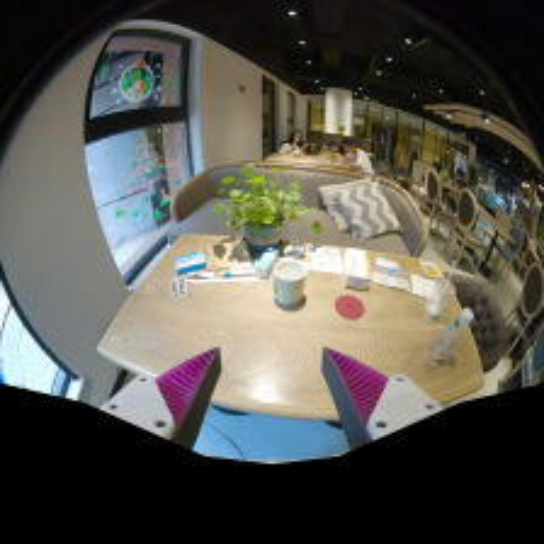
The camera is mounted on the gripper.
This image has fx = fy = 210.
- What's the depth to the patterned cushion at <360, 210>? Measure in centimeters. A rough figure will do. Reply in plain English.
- The z-distance from the camera to the patterned cushion at <360, 210> is 129 centimeters.
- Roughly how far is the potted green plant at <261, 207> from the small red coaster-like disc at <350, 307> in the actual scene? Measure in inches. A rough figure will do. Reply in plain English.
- A string stretched from the potted green plant at <261, 207> to the small red coaster-like disc at <350, 307> would measure 16 inches.
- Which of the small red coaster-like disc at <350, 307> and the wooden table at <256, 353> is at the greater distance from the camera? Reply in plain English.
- Of the small red coaster-like disc at <350, 307> and the wooden table at <256, 353>, the one farther from the camera is the small red coaster-like disc.
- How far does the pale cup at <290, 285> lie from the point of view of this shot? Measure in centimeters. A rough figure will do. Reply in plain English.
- The pale cup at <290, 285> has a depth from the camera of 52 centimeters.
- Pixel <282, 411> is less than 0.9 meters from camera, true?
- Yes
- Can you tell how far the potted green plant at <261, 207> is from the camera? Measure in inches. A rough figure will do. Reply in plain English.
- Looking through the camera, the potted green plant at <261, 207> is about 26 inches away.
